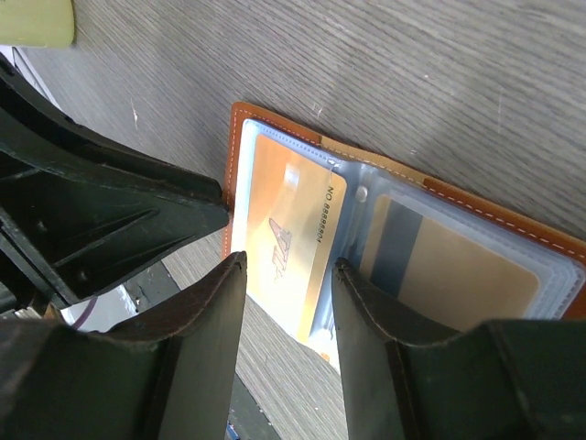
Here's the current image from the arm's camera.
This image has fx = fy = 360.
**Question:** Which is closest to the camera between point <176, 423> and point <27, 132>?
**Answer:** point <176, 423>

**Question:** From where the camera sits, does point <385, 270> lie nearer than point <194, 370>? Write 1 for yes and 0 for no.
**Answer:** 0

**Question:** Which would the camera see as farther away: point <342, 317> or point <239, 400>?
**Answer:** point <239, 400>

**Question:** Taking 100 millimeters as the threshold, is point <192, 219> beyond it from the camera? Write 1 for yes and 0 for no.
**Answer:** 1

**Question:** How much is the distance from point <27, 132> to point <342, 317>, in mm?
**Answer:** roughly 133 millimeters

